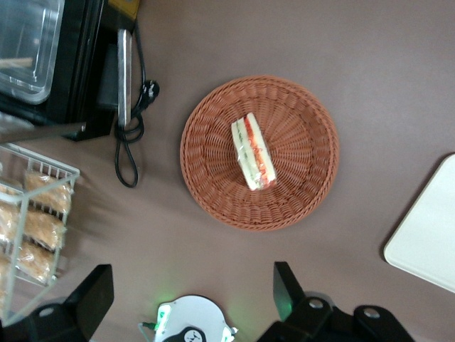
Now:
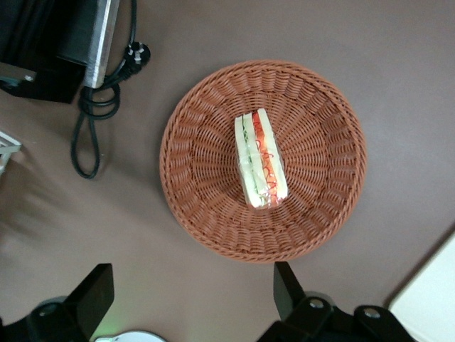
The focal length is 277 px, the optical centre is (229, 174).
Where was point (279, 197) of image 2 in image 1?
[269, 179]
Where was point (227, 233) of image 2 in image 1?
[242, 211]
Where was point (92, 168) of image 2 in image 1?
[133, 179]
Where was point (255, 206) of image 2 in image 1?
[253, 189]
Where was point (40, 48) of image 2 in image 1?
[86, 105]
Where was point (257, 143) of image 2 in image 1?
[250, 141]
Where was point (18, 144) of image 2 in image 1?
[78, 170]
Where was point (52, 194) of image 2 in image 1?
[108, 203]
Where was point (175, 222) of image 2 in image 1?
[201, 210]
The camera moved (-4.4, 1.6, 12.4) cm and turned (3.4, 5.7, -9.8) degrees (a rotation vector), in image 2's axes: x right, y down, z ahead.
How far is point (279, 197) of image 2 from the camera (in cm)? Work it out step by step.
In image 1: (269, 179)
Lens distortion: small
With the camera's turn undone = (269, 179) rotated by (-3.4, -5.7, 9.8) degrees = (239, 200)
Shift in x = 239 - 279 = -40 px
Pixels from centre = 239 - 229 = 10 px
Depth = (focal length * move right - pixels from centre * move ahead) / shift = (277 * (-4.4) - 10 * 12.4) / (-40) = (-1218.8 - 124) / (-40) = -1342.8 / (-40) = 33.6 cm
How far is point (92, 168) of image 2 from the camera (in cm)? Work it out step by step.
In image 1: (133, 179)
Lens distortion: small
With the camera's turn undone = (133, 179) rotated by (-3.4, -5.7, 9.8) degrees = (100, 176)
Shift in x = 100 - 92 = 8 px, too small to triangulate
Depth by eye ~ 46.3 cm
